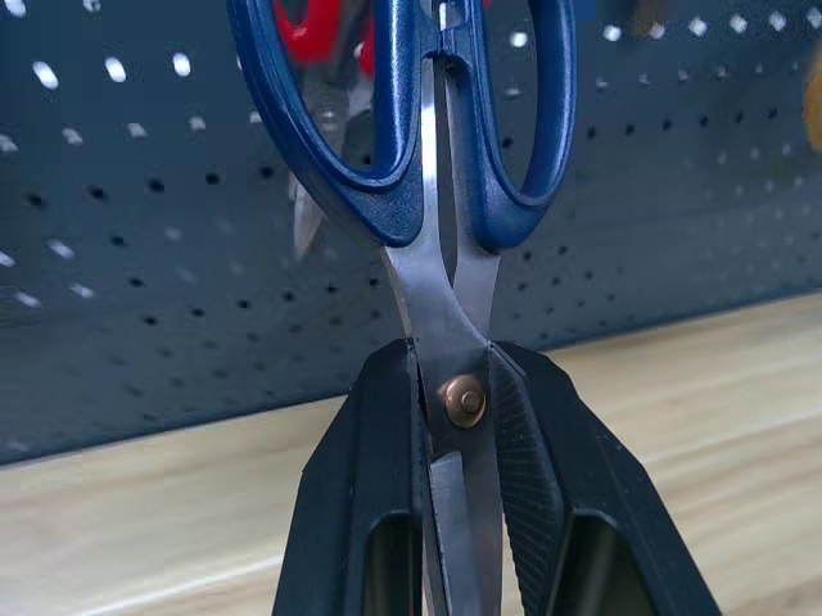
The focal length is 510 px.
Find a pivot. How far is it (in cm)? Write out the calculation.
Pixel: (463, 398)
Endpoints: (463, 375), (463, 427)
Size in pixels = 427 - 375 = 52 px
Actual size ≈ 1.0 cm
Depth = focal length · actual size / size in pixels = 510 · 1.0 / 52 = 9.8 cm
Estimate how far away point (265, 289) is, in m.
0.279
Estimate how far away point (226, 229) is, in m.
0.249
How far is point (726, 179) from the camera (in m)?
0.312
